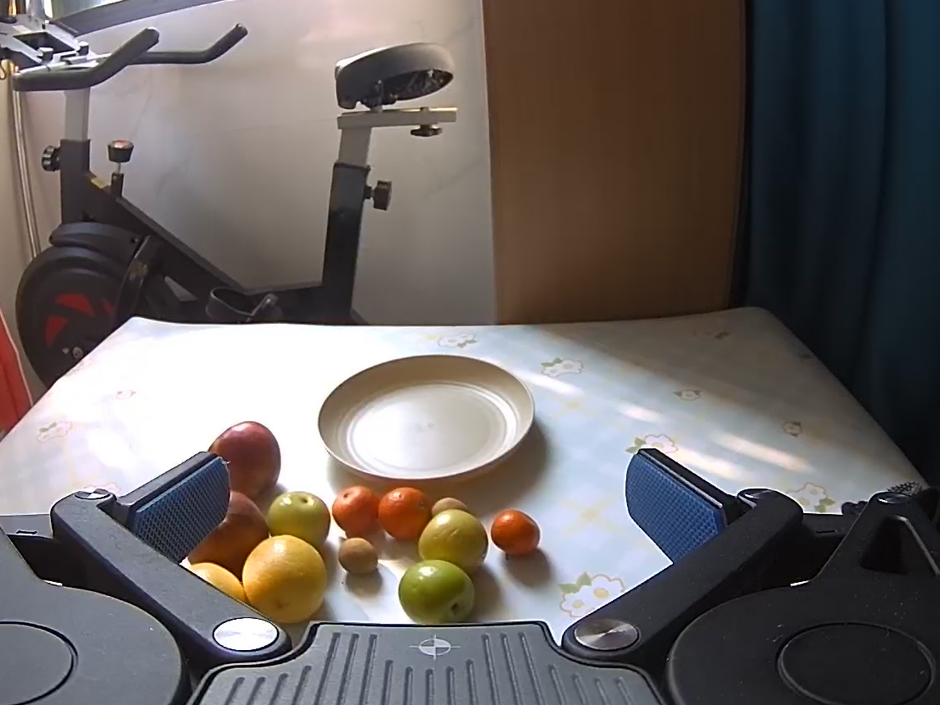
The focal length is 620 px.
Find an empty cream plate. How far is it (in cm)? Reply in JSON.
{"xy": [428, 426], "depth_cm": 55.9}
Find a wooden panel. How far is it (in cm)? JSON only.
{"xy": [608, 65], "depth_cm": 63.6}
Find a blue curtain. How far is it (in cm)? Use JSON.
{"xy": [907, 65], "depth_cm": 43.1}
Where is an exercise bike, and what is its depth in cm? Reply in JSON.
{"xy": [169, 243], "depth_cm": 112.5}
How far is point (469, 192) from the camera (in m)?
1.338
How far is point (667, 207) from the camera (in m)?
0.702
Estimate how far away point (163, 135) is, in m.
1.331
